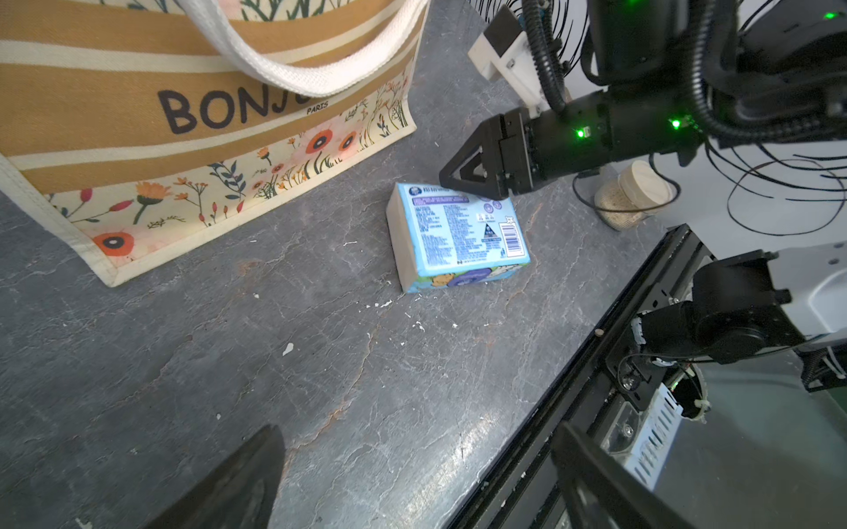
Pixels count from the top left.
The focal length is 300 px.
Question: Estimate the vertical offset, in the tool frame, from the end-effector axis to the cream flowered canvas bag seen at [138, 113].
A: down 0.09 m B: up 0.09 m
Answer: B

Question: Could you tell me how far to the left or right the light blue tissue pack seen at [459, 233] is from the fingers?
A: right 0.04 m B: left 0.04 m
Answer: A

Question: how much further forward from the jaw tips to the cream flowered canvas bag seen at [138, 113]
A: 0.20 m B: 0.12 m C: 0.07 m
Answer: B

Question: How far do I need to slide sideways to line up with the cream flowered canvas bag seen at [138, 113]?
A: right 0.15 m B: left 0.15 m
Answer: B

